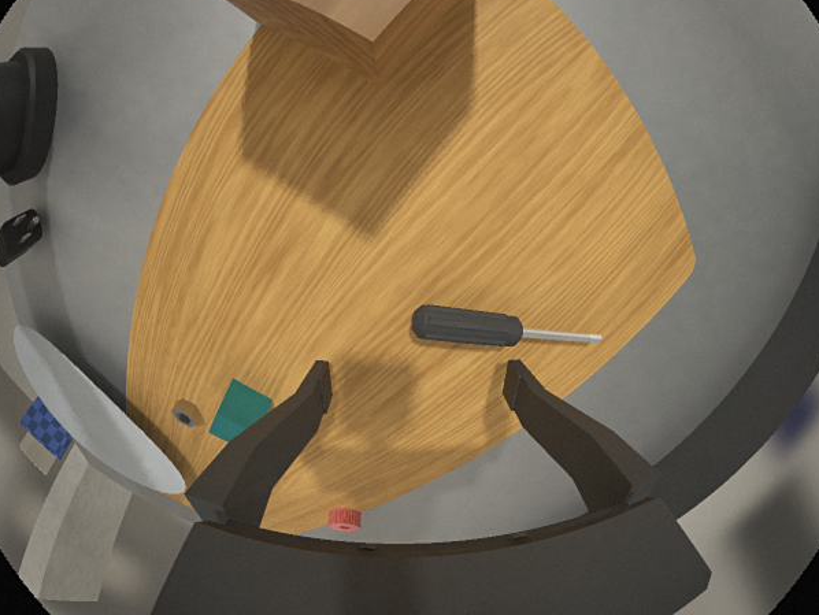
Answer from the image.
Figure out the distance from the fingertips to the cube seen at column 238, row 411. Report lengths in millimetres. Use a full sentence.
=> The distance separating the cube seen at column 238, row 411 from the fingertips is 102 mm.
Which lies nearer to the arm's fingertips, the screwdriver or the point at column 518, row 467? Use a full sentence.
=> Given the screwdriver and the point at column 518, row 467, the closer one to the gripper is the screwdriver.
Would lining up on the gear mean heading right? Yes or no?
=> No
